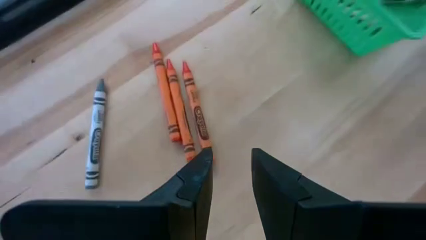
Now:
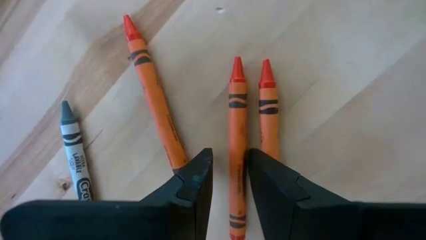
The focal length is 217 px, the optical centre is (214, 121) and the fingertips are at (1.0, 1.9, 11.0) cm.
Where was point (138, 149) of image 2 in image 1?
[143, 115]
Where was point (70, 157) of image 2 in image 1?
[95, 112]
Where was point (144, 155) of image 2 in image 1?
[146, 119]
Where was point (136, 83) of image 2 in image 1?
[153, 76]
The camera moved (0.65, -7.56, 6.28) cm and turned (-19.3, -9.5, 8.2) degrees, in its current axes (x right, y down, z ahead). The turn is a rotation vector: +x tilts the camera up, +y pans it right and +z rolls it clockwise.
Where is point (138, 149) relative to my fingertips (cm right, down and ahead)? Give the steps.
Same point in image 1: (143, 115)
Lens distortion: small
With the camera's turn undone = (143, 115) rotated by (19.3, 9.5, -8.2) degrees = (173, 48)
Parallax in y = 48 - 149 = -101 px
Pixels from centre = 48 - 121 = -73 px
Depth = (focal length * move down - pixels from centre * move ahead) / parallax = (217 * (-7.56) - (-73) * 6.28) / (-101) = (-1640.52 - (-458.44)) / (-101) = -1182.08 / (-101) = 11.7 cm
Right of the camera = (x - centre x) * depth / focal length = (138 - 214) * 11.7 / 217 = -4.1 cm
Down from the camera = (y - centre y) * depth / focal length = (149 - 121) * 11.7 / 217 = 1.5 cm
From the fingertips = (right, down, depth) - fingertips = (-4.1, 1.5, 11.7) - (1.0, 1.9, 11.0) = (-5.1, -0.4, 0.7) cm
Between the fingers? no
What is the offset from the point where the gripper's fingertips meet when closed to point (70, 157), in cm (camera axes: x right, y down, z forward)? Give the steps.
Same point in image 1: (95, 112)
Lens distortion: small
With the camera's turn undone = (95, 112) rotated by (19.3, 9.5, -8.2) degrees = (128, 53)
Parallax in y = 53 - 157 = -104 px
Pixels from centre = 53 - 121 = -68 px
Depth = (focal length * move down - pixels from centre * move ahead) / parallax = (217 * (-7.56) - (-68) * 6.28) / (-104) = (-1640.52 - (-427.04)) / (-104) = -1213.48 / (-104) = 11.7 cm
Right of the camera = (x - centre x) * depth / focal length = (70 - 214) * 11.7 / 217 = -7.8 cm
Down from the camera = (y - centre y) * depth / focal length = (157 - 121) * 11.7 / 217 = 1.9 cm
From the fingertips = (right, down, depth) - fingertips = (-7.8, 1.9, 11.7) - (1.0, 1.9, 11.0) = (-8.8, 0.0, 0.7) cm
Between the fingers? no
